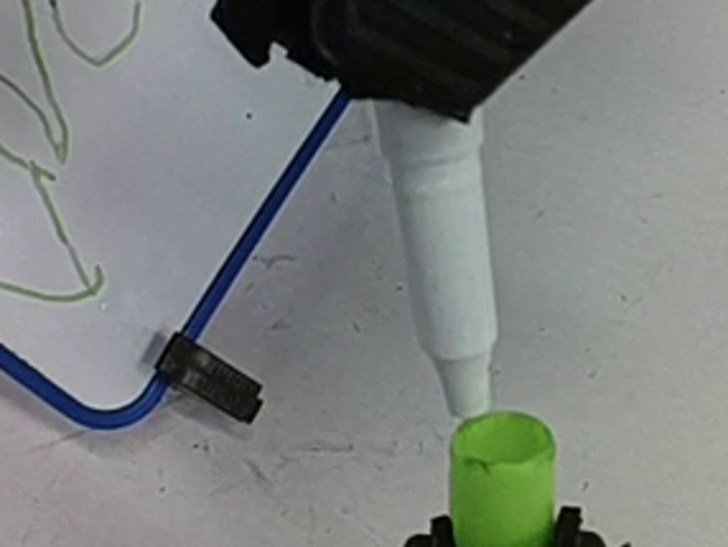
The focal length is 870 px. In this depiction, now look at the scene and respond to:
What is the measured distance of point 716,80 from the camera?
0.303m

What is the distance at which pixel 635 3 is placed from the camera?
327mm

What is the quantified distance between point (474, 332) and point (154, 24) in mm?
205

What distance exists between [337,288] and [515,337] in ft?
0.208

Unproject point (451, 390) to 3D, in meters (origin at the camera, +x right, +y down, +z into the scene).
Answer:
(0.009, 0.012, 0.090)

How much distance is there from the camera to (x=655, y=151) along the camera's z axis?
11.59 inches

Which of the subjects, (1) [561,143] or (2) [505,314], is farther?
(1) [561,143]

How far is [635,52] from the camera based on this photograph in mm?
316

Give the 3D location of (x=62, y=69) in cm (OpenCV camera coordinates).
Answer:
(-8.9, -5.6, 23.8)

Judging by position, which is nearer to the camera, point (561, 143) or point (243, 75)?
point (243, 75)

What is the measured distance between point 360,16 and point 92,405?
0.692 ft

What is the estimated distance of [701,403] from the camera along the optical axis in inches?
9.85

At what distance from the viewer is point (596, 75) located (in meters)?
0.316

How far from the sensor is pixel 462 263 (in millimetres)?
78

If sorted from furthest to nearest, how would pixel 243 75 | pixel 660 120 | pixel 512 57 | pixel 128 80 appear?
pixel 660 120
pixel 243 75
pixel 128 80
pixel 512 57

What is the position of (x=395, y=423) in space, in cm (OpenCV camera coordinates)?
(0.9, 4.7, 27.1)

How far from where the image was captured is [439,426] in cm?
26.7

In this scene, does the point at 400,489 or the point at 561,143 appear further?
the point at 561,143

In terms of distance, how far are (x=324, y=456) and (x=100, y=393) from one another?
0.072 meters

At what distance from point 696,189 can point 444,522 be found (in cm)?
22.3

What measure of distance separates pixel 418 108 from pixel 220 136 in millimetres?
214

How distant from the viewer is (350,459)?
0.882 feet

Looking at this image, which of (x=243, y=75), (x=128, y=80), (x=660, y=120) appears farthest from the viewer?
(x=660, y=120)
